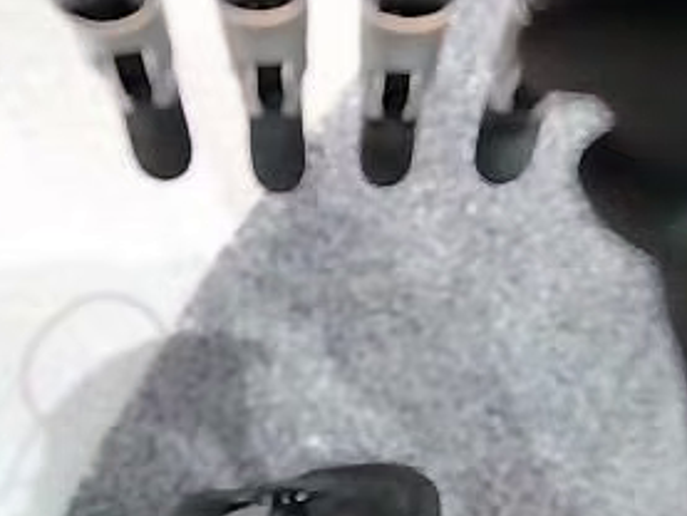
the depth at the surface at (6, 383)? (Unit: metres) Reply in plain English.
The camera sees the surface at (6, 383) at a depth of 0.574 m.

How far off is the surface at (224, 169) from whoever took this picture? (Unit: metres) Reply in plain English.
Relative to the camera, the surface at (224, 169) sits at a depth of 0.627 m.

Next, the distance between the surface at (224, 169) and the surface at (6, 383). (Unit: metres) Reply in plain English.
The actual distance between the surface at (224, 169) and the surface at (6, 383) is close to 0.232 m.

